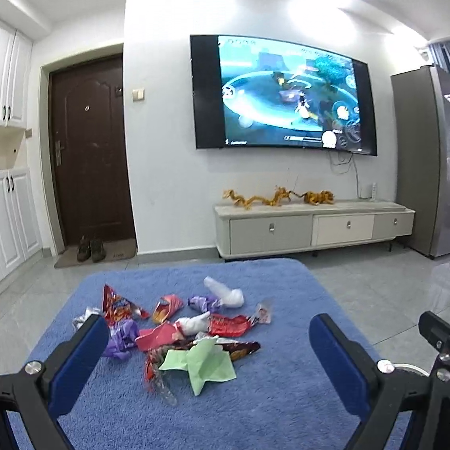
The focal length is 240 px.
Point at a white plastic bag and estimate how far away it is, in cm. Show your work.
Position in the image: (226, 295)
Opposite edges: (206, 288), (244, 303)
Apparent size = √((244 − 206)² + (303 − 288)²) = 41 px
Real size ≈ 7.9 cm
Depth = focal length × real size / apparent size = 240 × 7.9 / 41 = 46.2 cm
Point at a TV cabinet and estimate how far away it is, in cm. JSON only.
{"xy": [312, 227], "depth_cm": 157.5}
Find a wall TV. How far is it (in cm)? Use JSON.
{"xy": [283, 96], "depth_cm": 145.1}
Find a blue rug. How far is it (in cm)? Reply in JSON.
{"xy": [252, 422], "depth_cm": 23.1}
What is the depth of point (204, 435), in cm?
21.7
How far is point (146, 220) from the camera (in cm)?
176.5
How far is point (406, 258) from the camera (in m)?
1.584
